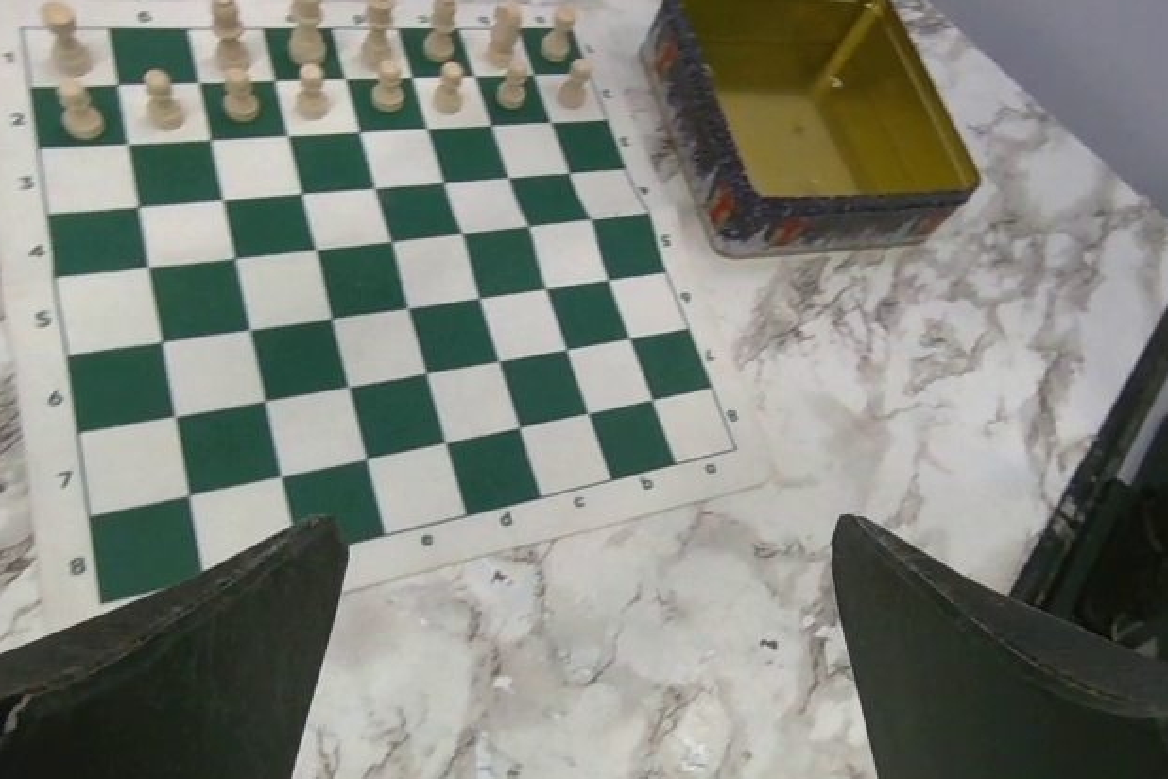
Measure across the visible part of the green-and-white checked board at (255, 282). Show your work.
Actual size ≈ 33.0 cm
Endpoints: (7, 315), (676, 228)
Size in pixels = √((676 - 7)² + (315 - 228)²) = 675 px
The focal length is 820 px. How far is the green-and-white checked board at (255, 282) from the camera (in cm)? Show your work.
Distance from the camera = focal length × actual size / size in pixels = 820 × 33.0 / 675 = 40.1 cm
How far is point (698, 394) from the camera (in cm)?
44.5
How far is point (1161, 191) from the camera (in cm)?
68.1
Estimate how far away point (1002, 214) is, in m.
0.589
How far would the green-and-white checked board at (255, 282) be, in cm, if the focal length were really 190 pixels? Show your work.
Distance from the camera = focal length × actual size / size in pixels = 190 × 33.0 / 675 = 9.3 cm
